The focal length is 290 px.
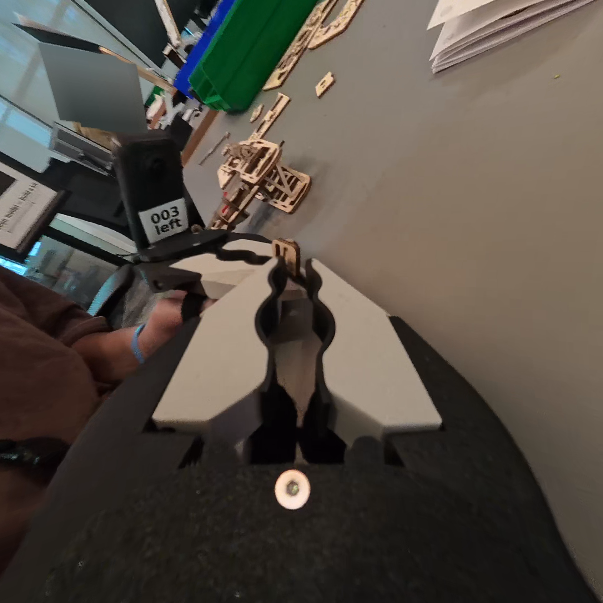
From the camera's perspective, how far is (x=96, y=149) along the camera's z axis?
1674 millimetres

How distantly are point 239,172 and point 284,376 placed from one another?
0.205 meters

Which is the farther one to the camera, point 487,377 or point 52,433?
point 52,433

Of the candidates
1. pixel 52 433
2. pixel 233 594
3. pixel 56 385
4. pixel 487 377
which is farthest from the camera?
pixel 56 385

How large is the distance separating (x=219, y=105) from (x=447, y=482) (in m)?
0.740

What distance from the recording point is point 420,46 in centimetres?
22.9

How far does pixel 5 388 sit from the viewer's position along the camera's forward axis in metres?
0.212

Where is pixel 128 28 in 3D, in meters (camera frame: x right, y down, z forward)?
(-1.743, -2.770, 2.776)

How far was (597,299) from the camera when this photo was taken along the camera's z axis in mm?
98

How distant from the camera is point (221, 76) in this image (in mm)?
512

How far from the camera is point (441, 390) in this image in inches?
2.84

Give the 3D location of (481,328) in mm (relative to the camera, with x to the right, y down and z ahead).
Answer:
(74, 11, 120)

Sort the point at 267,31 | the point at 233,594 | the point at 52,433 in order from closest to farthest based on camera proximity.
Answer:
the point at 233,594 → the point at 52,433 → the point at 267,31

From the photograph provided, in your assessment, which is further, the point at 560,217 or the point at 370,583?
the point at 560,217

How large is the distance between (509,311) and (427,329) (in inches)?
1.28

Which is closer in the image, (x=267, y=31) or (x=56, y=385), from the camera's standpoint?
(x=56, y=385)

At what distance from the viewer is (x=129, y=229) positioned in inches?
50.52

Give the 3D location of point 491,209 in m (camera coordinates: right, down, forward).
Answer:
(0.090, -0.044, 0.135)

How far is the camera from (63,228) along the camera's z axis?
4315 millimetres

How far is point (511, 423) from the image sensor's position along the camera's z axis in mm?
102

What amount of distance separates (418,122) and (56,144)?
2258 millimetres

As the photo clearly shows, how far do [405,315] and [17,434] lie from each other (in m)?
0.267

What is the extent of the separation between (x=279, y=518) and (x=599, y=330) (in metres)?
0.114
